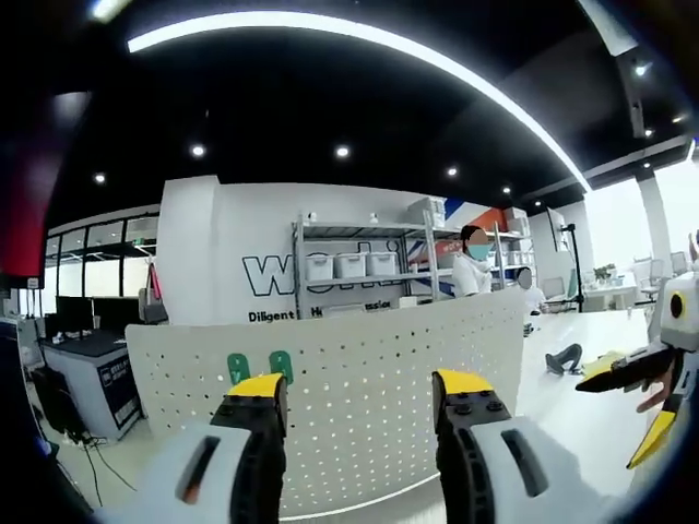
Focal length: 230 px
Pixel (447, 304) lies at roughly 1 foot from the camera.
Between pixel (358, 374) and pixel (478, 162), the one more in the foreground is pixel (358, 374).
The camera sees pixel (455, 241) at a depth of 12 feet.
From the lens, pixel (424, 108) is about 7 feet away.
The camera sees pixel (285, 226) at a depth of 9 feet.
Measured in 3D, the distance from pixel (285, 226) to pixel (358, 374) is 9 feet.
